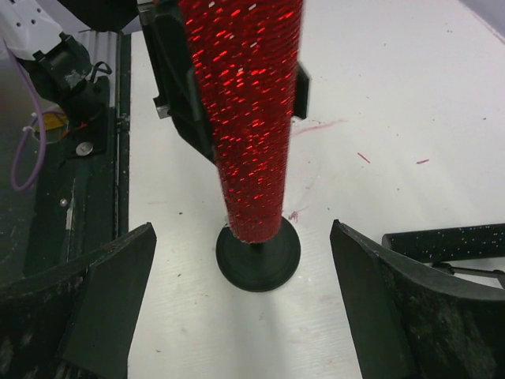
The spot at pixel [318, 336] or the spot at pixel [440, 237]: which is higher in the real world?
Of the spot at pixel [318, 336] and the spot at pixel [440, 237], the spot at pixel [440, 237] is higher.
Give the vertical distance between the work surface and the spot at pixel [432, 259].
Measured up from the work surface, the spot at pixel [432, 259] is at 2.6cm.
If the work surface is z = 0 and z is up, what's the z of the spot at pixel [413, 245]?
Relative to the work surface, the height of the spot at pixel [413, 245] is 3.4cm.
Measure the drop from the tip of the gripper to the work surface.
To bring its tips level with the work surface, the hand must descend 25.3cm.
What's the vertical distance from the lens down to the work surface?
The lens's height over the work surface is 39.0cm.
